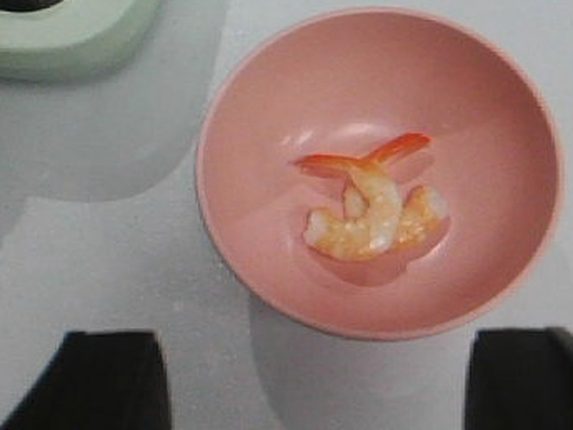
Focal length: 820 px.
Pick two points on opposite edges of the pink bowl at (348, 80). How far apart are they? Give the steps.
Physical size ≈ 13.2 cm
Opposite edges: (197, 174), (560, 174)
Size in the image = 560 - 197 = 363 px
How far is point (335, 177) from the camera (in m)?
0.352
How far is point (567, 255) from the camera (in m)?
0.345
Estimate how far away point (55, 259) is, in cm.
35.5
